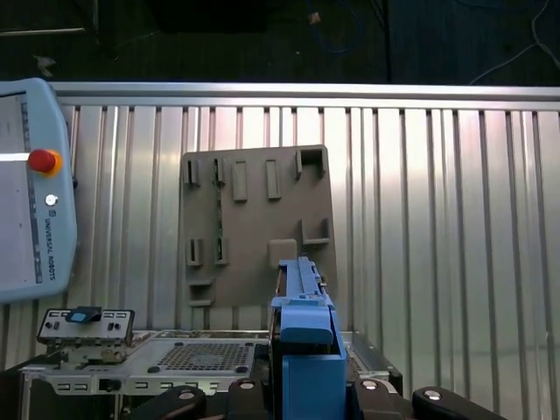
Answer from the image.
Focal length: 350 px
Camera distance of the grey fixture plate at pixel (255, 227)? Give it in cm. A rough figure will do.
48 cm
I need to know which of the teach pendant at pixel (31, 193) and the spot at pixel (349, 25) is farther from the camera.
the spot at pixel (349, 25)
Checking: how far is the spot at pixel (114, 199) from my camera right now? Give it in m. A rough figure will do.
0.49 m
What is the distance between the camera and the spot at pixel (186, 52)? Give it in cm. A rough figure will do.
139 cm
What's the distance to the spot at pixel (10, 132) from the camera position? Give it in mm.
461 mm
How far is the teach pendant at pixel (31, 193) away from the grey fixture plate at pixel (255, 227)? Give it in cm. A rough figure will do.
30 cm
